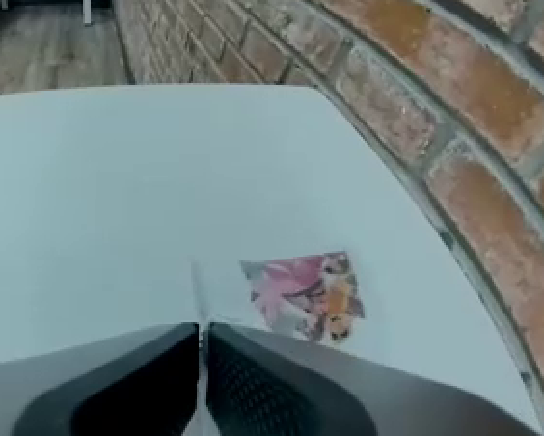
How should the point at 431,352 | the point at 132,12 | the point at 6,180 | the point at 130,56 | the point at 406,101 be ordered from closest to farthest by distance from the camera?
1. the point at 6,180
2. the point at 431,352
3. the point at 406,101
4. the point at 132,12
5. the point at 130,56

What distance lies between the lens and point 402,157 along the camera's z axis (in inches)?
8.92

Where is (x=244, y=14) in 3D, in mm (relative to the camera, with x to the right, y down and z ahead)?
(-29, -289, 358)

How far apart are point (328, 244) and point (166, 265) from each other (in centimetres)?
8.9

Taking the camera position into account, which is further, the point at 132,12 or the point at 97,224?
the point at 132,12

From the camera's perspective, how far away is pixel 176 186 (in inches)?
5.81

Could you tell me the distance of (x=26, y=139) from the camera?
0.410 ft

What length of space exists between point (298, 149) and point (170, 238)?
0.12 metres

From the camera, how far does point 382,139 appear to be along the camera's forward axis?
0.24 meters

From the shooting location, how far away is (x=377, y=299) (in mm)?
156

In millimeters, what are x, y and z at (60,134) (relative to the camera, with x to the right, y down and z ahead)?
(-122, -48, 137)

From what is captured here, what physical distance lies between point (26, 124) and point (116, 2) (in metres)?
2.14

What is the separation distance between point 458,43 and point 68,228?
0.26 metres

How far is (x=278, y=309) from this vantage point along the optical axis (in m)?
0.13

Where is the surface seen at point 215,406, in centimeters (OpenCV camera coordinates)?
(-1.9, 7.3, 10.2)

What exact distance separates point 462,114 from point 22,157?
0.27 metres

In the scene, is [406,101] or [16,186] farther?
[406,101]

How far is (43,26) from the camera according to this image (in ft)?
4.56

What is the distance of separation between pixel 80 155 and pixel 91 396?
0.419ft

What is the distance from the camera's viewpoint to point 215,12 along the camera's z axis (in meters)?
0.42

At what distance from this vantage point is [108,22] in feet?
5.35

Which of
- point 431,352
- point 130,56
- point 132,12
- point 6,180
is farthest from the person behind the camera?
point 130,56
